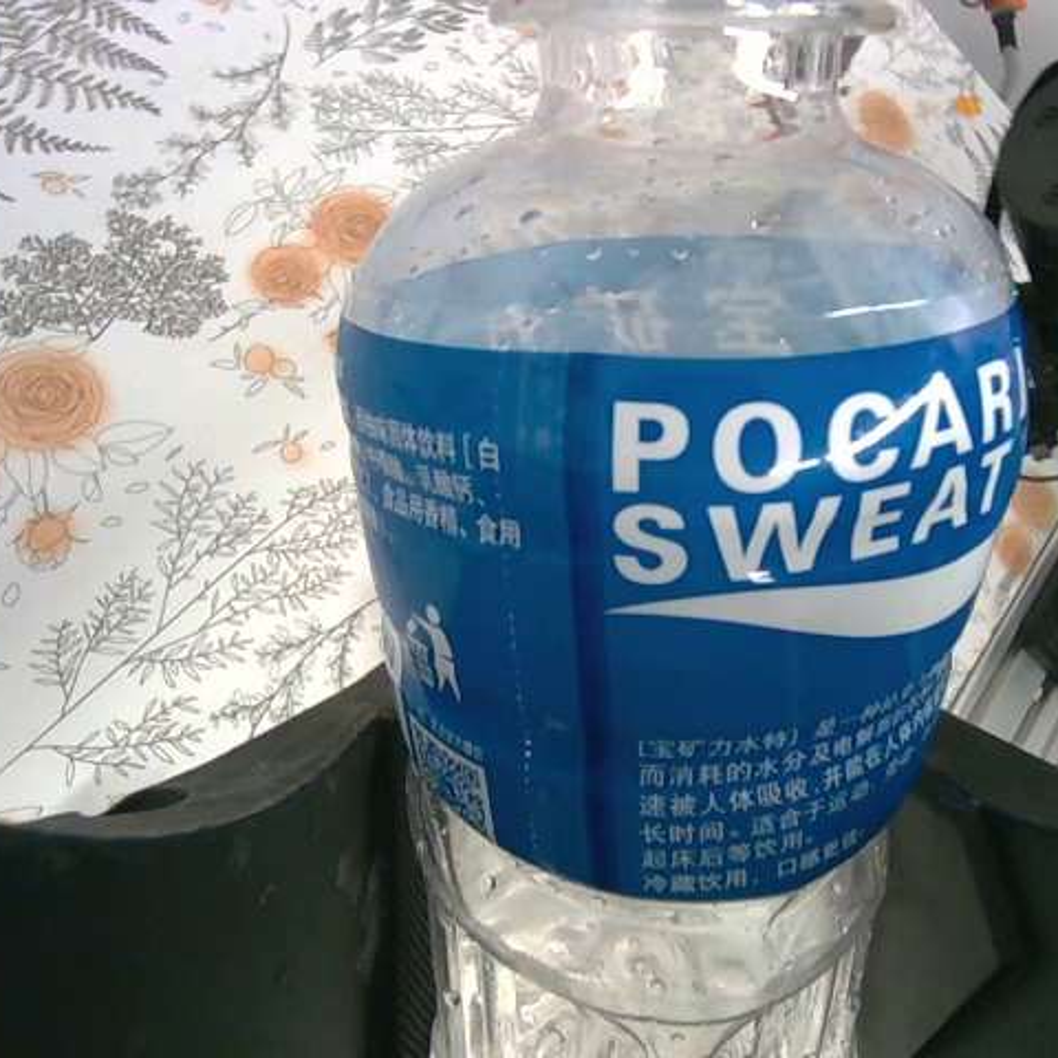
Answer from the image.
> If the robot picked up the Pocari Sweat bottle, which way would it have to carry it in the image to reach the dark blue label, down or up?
down
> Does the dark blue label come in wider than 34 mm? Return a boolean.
true
